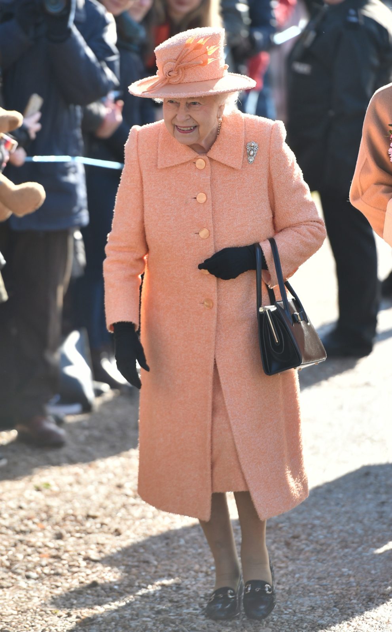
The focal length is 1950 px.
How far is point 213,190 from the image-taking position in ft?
20.9

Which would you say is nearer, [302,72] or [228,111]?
[228,111]

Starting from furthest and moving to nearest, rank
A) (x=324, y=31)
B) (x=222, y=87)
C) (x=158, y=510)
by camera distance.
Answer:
(x=324, y=31)
(x=158, y=510)
(x=222, y=87)

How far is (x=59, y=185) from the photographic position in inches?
383

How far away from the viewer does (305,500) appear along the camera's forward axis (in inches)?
347

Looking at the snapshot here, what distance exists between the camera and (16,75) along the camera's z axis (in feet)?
31.2

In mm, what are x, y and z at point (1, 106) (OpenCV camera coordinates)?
(-930, -1005, 9344)

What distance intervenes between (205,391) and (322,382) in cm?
589

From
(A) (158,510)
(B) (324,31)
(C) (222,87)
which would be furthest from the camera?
(B) (324,31)

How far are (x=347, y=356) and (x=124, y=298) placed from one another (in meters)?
6.80

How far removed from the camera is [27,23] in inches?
363

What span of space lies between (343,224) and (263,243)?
658 centimetres

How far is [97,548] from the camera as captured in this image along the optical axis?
316 inches

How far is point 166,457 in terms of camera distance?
21.8ft

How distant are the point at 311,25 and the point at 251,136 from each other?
665 centimetres

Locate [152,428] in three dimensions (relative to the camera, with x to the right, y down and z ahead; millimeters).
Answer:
(-148, 387, 6719)

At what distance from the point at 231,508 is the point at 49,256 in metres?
1.92

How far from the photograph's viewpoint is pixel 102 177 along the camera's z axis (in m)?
11.8

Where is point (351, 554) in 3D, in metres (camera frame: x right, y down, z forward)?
(0.61, 0.94, 7.68)

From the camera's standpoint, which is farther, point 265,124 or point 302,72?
point 302,72

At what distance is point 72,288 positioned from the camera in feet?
40.2

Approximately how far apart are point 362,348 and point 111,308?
6.77m

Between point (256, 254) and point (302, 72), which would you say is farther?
point (302, 72)
